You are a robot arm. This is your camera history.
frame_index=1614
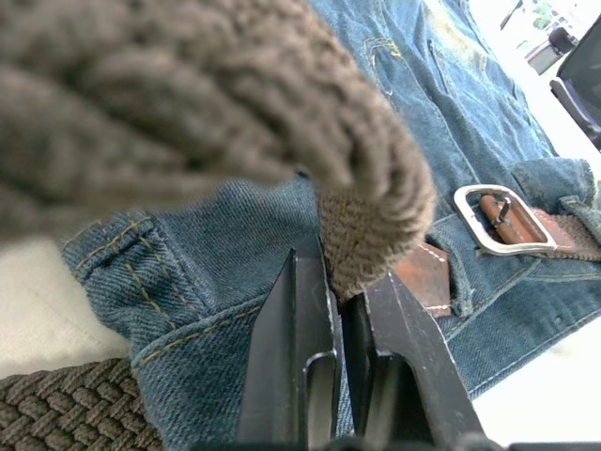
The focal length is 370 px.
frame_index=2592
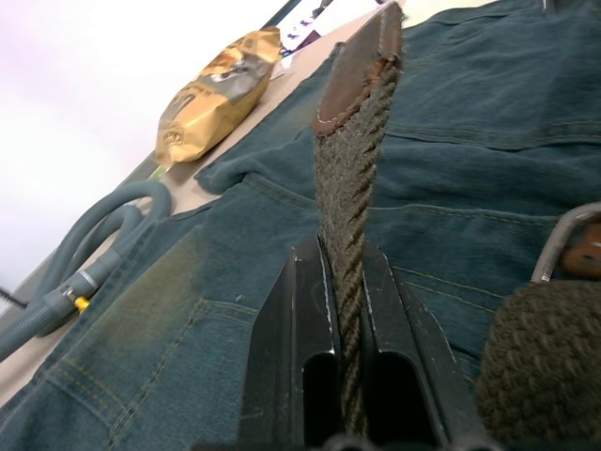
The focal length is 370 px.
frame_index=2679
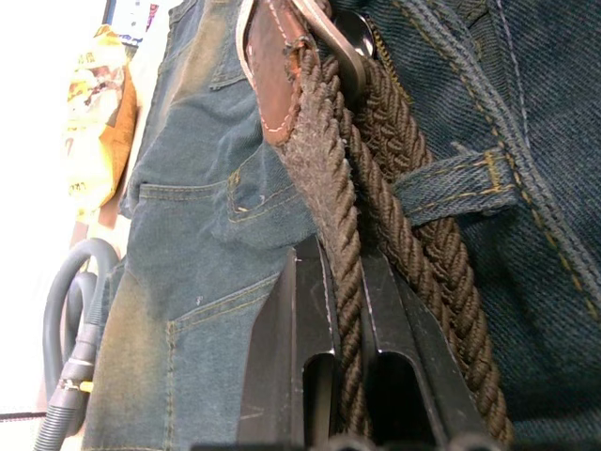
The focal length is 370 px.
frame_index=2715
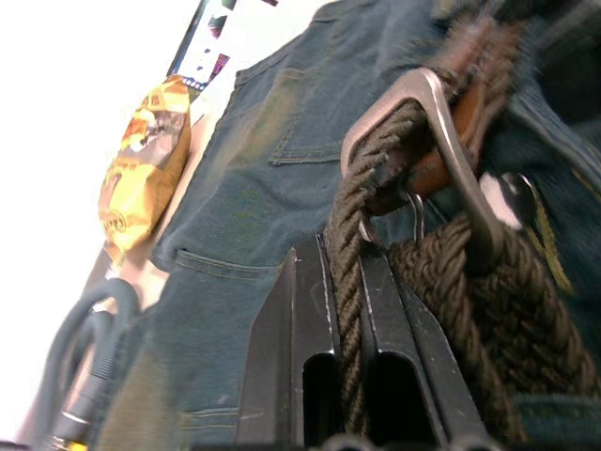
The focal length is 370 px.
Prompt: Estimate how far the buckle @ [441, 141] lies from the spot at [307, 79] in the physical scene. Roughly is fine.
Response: 0.25 m

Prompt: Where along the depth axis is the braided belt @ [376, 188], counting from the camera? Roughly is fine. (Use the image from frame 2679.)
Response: 0.08 m

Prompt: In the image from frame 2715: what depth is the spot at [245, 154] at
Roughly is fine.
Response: 0.32 m

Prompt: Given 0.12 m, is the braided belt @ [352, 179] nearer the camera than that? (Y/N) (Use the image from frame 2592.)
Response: Y

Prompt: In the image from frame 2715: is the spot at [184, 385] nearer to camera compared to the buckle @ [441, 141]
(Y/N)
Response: N

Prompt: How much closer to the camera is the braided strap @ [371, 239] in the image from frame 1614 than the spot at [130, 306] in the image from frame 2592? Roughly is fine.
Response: 0.22 m

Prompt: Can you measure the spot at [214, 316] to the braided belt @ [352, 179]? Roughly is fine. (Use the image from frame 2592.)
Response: 0.18 m

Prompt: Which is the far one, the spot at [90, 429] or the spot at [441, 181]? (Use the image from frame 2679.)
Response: The spot at [90, 429]

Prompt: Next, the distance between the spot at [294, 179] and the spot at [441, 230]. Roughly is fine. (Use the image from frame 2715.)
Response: 0.17 m

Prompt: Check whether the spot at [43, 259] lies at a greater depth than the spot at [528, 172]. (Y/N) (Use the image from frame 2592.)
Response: Y

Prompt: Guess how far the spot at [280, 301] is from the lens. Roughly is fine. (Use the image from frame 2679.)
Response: 0.07 m

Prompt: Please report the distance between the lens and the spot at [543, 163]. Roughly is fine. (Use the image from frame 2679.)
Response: 0.08 m

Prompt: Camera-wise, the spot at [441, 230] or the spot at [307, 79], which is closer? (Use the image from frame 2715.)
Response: The spot at [441, 230]

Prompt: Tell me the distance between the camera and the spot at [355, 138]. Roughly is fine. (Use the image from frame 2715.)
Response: 0.09 m

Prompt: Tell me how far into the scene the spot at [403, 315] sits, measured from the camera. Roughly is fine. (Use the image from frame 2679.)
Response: 0.06 m

